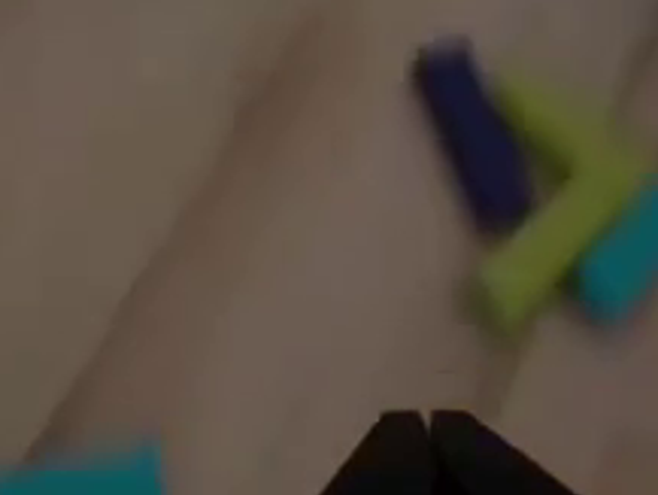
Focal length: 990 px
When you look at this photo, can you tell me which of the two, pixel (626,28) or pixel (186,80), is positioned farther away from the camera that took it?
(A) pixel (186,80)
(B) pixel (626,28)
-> B
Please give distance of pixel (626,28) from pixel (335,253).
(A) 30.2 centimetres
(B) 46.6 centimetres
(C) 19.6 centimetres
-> C
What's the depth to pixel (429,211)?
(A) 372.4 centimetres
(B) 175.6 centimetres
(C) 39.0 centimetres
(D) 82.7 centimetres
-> C
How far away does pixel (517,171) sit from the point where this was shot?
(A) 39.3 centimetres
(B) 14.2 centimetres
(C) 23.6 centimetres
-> A
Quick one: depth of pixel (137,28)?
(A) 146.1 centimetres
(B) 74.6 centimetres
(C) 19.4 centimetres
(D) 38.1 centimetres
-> D
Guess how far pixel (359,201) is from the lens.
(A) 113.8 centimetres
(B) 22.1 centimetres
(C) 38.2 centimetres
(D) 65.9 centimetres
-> C
